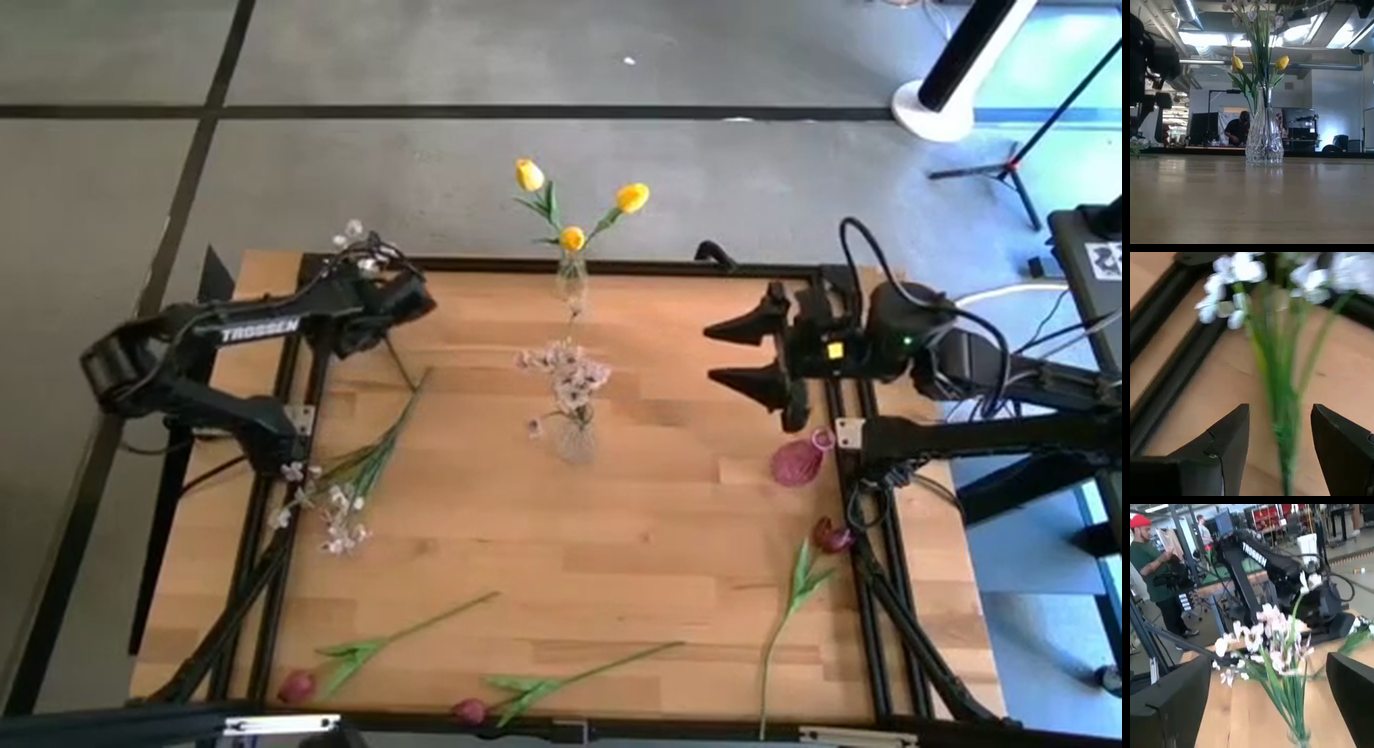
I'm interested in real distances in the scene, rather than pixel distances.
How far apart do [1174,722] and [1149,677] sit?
87.2 centimetres

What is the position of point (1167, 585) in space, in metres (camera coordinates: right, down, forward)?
(-0.887, -0.424, 2.284)

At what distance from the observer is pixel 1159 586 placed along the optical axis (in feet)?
7.705

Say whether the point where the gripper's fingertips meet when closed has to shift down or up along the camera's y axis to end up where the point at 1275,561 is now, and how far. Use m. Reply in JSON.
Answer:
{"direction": "up", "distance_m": 0.179}

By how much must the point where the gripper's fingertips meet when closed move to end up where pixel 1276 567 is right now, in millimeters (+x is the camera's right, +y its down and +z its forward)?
(52, -161, 432)

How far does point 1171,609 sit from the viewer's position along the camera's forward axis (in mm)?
2710

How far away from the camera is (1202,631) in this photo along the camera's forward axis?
3227 mm

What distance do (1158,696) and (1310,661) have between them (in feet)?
2.232

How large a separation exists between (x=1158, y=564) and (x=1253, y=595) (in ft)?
6.680

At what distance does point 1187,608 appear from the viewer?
2.303m

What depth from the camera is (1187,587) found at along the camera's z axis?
7.546 ft

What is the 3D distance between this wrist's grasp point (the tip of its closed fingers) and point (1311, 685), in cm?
53.6

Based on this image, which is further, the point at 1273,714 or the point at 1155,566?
the point at 1155,566

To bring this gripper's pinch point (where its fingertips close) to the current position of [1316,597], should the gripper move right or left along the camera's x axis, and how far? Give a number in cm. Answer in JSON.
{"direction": "right", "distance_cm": 13.6}

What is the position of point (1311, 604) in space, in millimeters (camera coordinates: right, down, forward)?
(136, -51, 509)

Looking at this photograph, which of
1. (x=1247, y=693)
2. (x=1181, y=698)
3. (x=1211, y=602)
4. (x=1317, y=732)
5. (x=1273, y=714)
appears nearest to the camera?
(x=1181, y=698)

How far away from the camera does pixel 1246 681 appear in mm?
692

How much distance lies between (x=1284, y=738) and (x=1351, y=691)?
45.3 centimetres

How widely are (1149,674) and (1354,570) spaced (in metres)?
3.785

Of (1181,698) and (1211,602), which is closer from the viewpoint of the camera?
(1181,698)

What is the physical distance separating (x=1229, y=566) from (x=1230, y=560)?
0.059 ft

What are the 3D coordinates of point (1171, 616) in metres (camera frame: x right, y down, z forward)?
(-1.015, -0.116, 2.752)

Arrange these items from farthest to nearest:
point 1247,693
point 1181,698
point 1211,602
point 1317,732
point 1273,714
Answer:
point 1211,602, point 1247,693, point 1273,714, point 1317,732, point 1181,698

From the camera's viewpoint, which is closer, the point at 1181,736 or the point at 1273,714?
the point at 1181,736

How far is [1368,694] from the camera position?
0.247 feet

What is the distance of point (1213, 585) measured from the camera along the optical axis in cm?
226.1

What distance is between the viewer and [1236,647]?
0.854m
